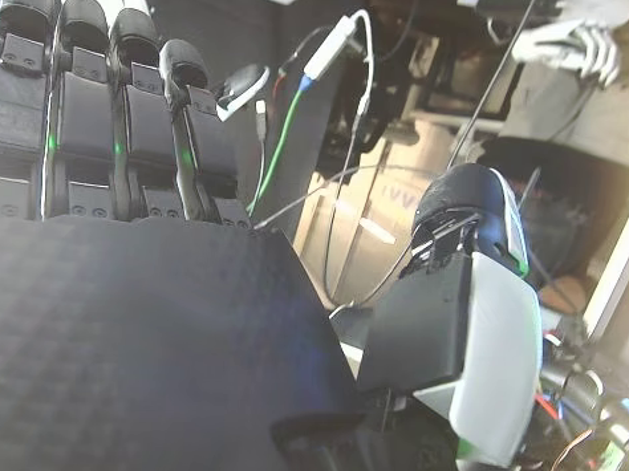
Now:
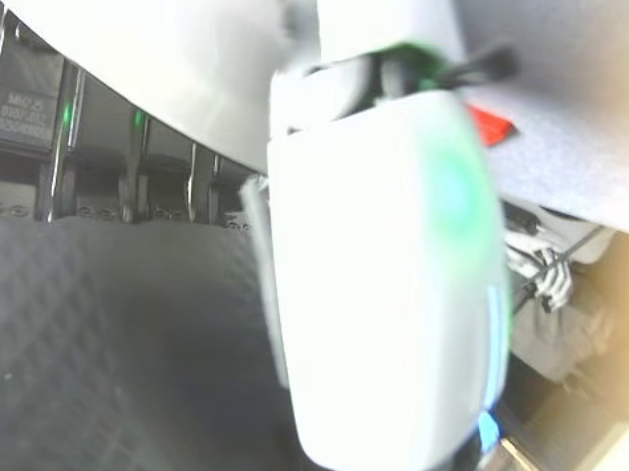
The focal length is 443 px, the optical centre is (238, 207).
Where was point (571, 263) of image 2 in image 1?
[612, 32]
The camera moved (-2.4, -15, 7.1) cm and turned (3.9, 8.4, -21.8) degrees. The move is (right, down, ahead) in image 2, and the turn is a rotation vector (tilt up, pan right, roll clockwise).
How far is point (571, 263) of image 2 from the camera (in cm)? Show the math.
In image 1: (612, 32)
Lens distortion: too large to triangulate
Depth by eye ≈ 104.9 cm
